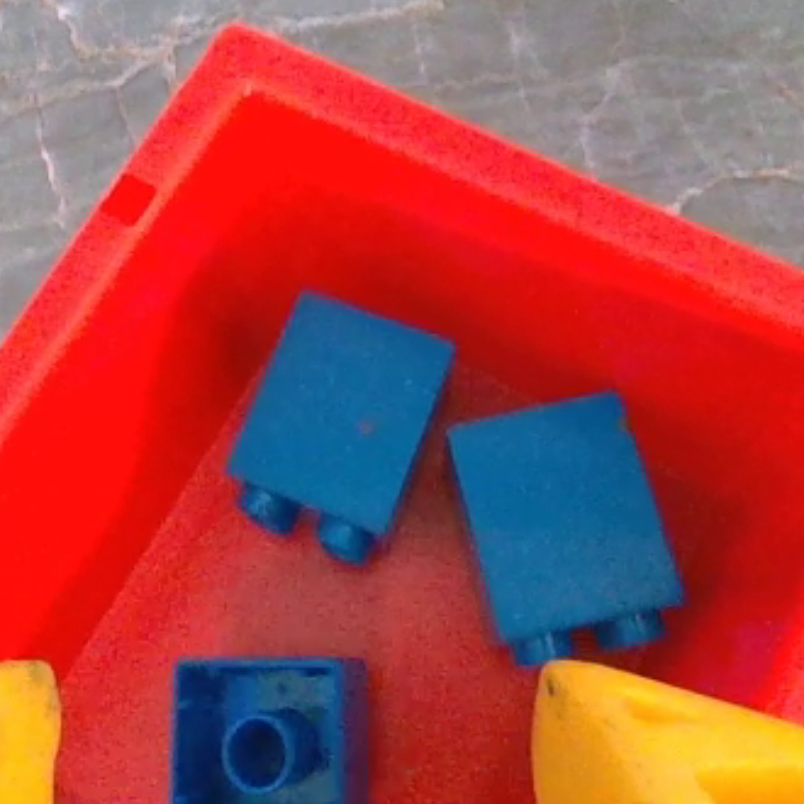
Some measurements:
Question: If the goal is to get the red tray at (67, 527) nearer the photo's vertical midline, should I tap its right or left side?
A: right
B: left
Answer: B

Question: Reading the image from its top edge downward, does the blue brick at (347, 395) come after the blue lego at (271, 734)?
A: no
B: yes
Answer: A

